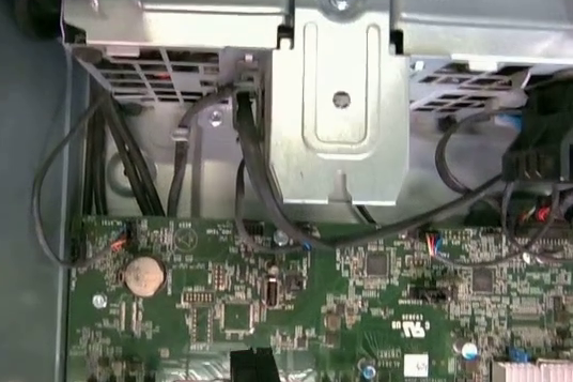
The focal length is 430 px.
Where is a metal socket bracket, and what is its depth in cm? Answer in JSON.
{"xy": [339, 75], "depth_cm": 14.6}
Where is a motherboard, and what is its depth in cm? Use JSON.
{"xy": [374, 321], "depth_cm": 22.5}
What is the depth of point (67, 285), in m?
0.22
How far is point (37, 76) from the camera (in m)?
0.18
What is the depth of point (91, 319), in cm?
22.1
